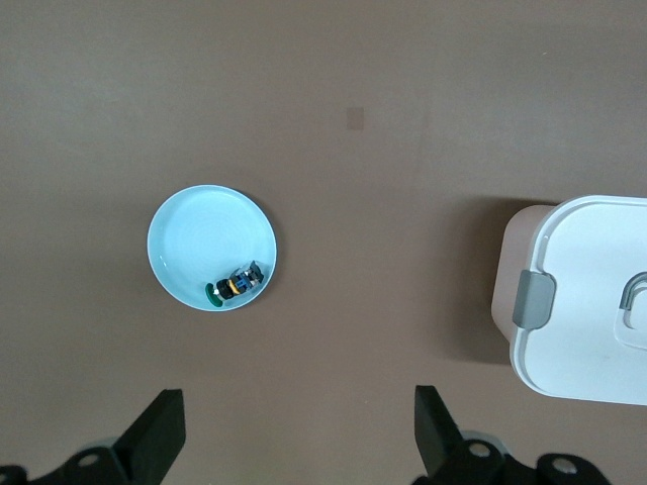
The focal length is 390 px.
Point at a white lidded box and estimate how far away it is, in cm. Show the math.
Position in the image: (591, 304)
Edges: (578, 198), (578, 399)
Size in pixels = 399 - 198 = 201 px
True size ~ 22.7 cm
Depth = focal length * true size / size in pixels = 390 * 22.7 / 201 = 44.0 cm
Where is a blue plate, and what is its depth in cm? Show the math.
Position in the image: (193, 244)
Edges: (165, 201), (258, 294)
Size in pixels = sqrt((258 - 165)**2 + (294 - 201)**2) = 132 px
True size ~ 18.6 cm
Depth = focal length * true size / size in pixels = 390 * 18.6 / 132 = 55.0 cm
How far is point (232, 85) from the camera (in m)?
0.532
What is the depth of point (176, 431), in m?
0.143
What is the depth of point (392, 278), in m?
0.582
